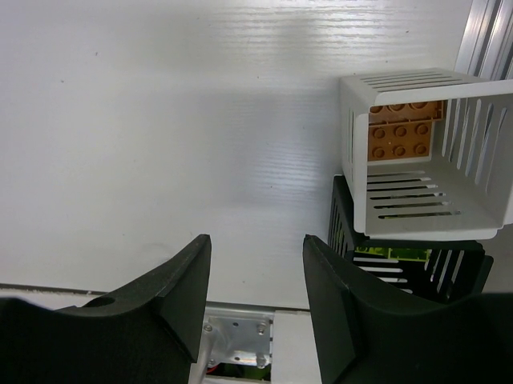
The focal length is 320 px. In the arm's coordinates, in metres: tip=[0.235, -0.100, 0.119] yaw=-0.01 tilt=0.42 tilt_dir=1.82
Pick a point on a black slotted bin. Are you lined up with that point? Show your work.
Black slotted bin: pixel (454, 272)
Going straight down, the gripper lands at: (275, 150)
Offset right in the picture ~ 0.129 m
Offset up in the picture ~ -0.057 m
Picture right, in the arm's axes = (cos(yaw), sin(yaw)) = (cos(-0.01), sin(-0.01)) = (1.000, -0.010)
Picture up, in the arm's axes = (-sin(yaw), cos(yaw)) = (0.010, 1.000)
Move = offset right * picture right + offset up * picture up = 0.129 * (1.000, -0.010) + (-0.057) * (0.010, 1.000) = (0.128, -0.058) m
Target = tip + move = (0.235, -0.100) + (0.128, -0.058) = (0.363, -0.158) m
Length of the move = sqrt(0.128**2 + (-0.058)**2) = 0.141 m
Lined up (within 0.02 m)? 0.141 >= 0.02, so no
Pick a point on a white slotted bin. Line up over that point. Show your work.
White slotted bin: pixel (450, 194)
Going straight down, the gripper lands at: (275, 150)
Offset right in the picture ~ 0.124 m
Offset up in the picture ~ -0.009 m
Picture right, in the arm's axes = (cos(yaw), sin(yaw)) = (cos(-0.01), sin(-0.01)) = (1.000, -0.010)
Picture up, in the arm's axes = (-sin(yaw), cos(yaw)) = (0.010, 1.000)
Move = offset right * picture right + offset up * picture up = 0.124 * (1.000, -0.010) + (-0.009) * (0.010, 1.000) = (0.124, -0.010) m
Target = tip + move = (0.235, -0.100) + (0.124, -0.010) = (0.359, -0.110) m
Length of the move = sqrt(0.124**2 + (-0.010)**2) = 0.124 m
Lined up before moving (within 0.02 m)? 0.124 >= 0.02, so no
